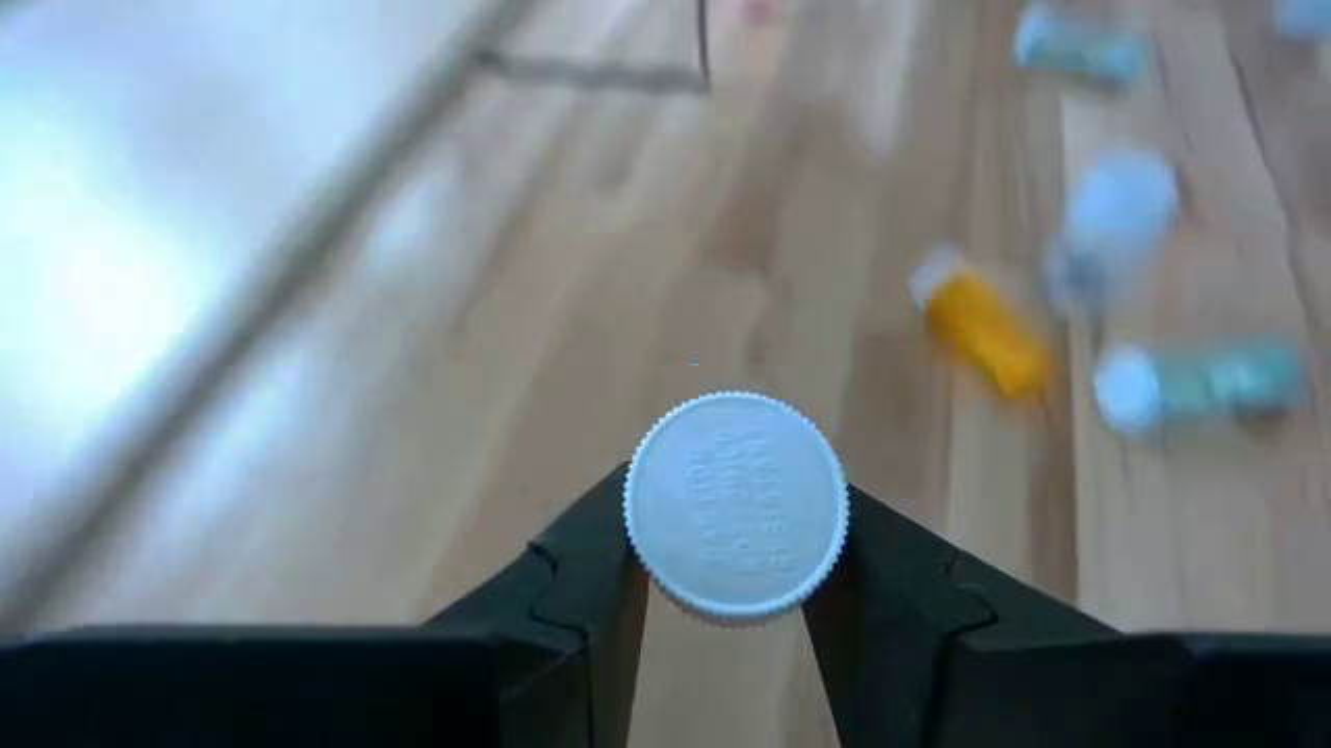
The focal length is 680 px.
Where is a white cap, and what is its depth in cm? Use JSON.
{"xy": [737, 505], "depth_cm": 7.7}
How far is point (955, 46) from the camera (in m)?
0.425
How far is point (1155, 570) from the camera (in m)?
0.231
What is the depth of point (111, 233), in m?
0.406
